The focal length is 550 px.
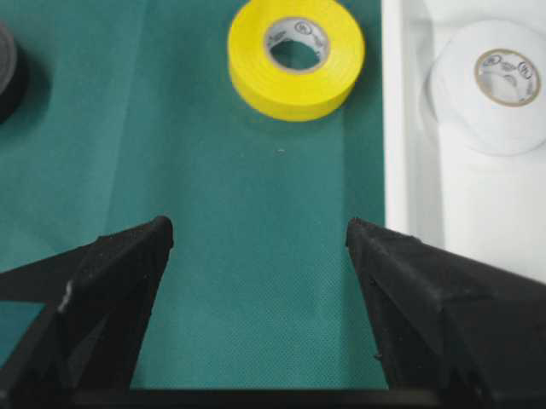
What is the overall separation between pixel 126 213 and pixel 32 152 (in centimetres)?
6.1

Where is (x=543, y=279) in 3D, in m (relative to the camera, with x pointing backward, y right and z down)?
(-0.284, 0.141, 0.035)

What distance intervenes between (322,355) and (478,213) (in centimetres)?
11.3

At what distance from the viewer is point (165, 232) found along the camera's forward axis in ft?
0.48

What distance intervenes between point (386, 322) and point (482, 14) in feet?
0.89

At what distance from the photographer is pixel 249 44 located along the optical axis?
0.977ft

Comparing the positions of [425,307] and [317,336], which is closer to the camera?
[425,307]

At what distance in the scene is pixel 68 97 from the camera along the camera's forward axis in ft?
0.99

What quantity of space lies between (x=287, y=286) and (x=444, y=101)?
5.25 inches

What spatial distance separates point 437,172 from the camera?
0.984 feet

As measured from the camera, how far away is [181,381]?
25.7cm

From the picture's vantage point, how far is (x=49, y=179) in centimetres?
28.6

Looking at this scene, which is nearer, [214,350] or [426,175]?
[214,350]

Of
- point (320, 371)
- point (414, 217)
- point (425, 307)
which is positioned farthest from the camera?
point (414, 217)

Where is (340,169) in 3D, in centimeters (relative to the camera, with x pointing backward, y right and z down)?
(-29.9, 3.8, -2.3)

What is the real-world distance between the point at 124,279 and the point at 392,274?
0.186ft

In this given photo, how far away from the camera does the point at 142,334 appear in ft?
0.44

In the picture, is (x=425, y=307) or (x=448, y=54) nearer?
(x=425, y=307)

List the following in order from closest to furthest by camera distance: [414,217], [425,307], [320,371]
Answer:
[425,307] < [320,371] < [414,217]

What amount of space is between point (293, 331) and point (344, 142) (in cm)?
10.7

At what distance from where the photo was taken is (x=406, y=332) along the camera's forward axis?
0.12 metres

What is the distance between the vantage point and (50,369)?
0.284 ft

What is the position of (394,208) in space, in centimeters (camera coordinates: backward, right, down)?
(-24.7, 5.6, -0.2)
